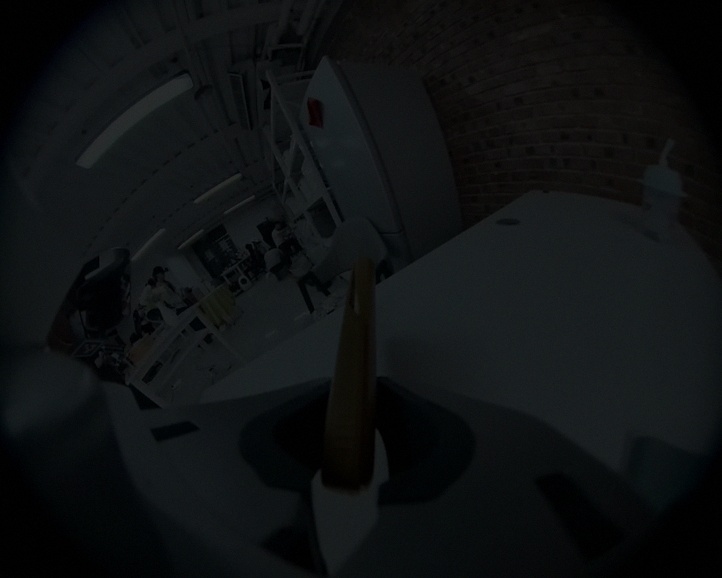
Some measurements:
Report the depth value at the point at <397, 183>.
~67.4 centimetres
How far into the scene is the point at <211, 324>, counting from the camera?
~110.1 centimetres
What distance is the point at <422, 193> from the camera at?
~75.8 centimetres
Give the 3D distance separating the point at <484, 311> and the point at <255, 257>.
~561.4 centimetres
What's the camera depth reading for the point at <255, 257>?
~458.4 centimetres
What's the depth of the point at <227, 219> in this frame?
~401.7 centimetres
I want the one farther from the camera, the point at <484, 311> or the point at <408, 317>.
the point at <408, 317>
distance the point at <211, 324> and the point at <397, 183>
~161.6 centimetres
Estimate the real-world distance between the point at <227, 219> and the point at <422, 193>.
~558.7 centimetres
